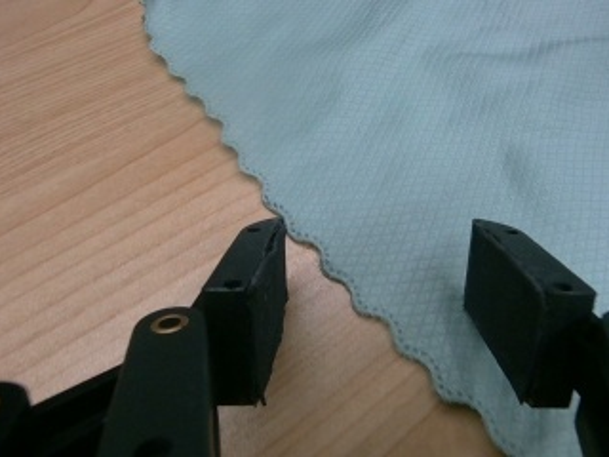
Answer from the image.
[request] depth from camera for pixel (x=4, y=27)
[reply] 0.179 metres
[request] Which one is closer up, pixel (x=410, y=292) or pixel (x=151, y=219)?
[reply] pixel (x=410, y=292)
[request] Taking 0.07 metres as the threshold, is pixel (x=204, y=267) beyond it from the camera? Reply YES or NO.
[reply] YES
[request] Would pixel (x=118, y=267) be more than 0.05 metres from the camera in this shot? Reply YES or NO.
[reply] YES
